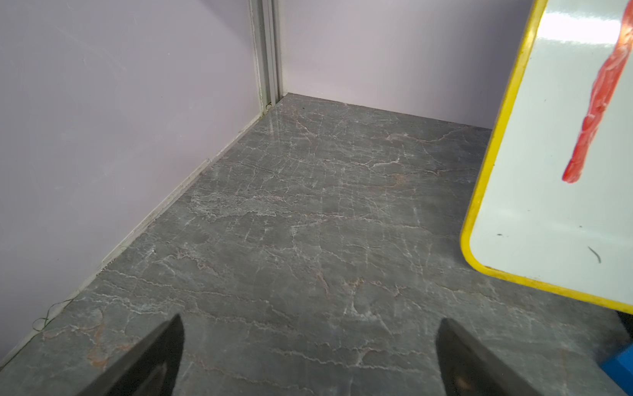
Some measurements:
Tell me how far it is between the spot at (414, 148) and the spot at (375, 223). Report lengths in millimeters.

About 145 millimeters.

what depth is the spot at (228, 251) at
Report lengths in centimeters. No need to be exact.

Depth: 23 centimeters.

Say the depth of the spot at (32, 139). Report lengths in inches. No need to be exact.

It's roughly 7 inches from the lens.

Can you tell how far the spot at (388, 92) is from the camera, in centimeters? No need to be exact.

About 41 centimeters from the camera.

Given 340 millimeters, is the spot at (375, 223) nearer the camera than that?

yes

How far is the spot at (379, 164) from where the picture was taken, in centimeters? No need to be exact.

Roughly 32 centimeters.

